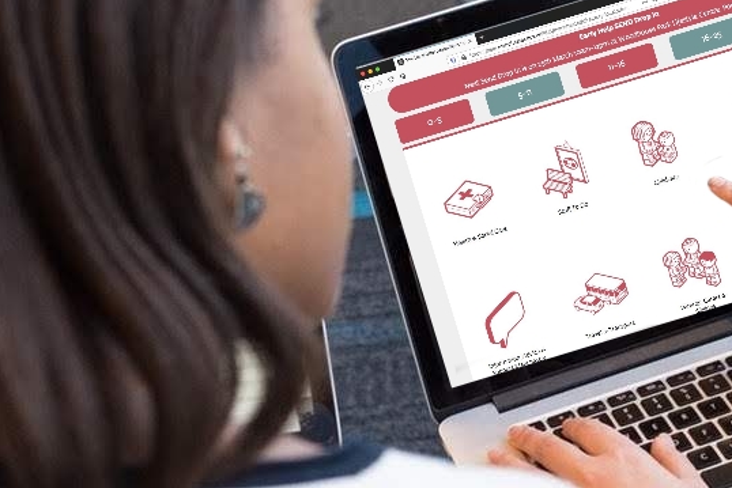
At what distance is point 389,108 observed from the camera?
39.9 inches

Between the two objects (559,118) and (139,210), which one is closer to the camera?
(139,210)

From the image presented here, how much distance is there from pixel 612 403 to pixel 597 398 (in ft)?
0.04

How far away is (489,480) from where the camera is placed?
58cm

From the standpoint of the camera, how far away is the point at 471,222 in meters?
1.03

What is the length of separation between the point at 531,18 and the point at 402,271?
0.65 ft

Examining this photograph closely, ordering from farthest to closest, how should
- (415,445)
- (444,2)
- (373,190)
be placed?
(444,2)
(415,445)
(373,190)

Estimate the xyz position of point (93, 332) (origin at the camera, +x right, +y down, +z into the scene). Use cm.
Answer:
(-10, 3, 54)

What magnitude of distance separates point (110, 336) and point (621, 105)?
58cm

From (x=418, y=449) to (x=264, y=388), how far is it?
40.2 inches

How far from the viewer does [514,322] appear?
1040mm

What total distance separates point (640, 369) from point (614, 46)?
0.24m

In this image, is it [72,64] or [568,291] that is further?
[568,291]

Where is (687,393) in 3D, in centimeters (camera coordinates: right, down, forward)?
(23, 11, 104)

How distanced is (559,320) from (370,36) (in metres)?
0.24

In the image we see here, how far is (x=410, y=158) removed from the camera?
102 cm

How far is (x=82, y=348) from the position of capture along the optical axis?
0.53 meters

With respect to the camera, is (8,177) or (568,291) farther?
(568,291)

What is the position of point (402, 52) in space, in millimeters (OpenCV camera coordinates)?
(25, -132, 1005)

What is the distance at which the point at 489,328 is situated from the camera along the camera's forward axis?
104 cm

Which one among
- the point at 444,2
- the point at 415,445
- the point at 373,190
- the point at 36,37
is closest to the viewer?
the point at 36,37

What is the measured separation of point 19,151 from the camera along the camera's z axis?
1.71 ft

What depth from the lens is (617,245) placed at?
41.0 inches
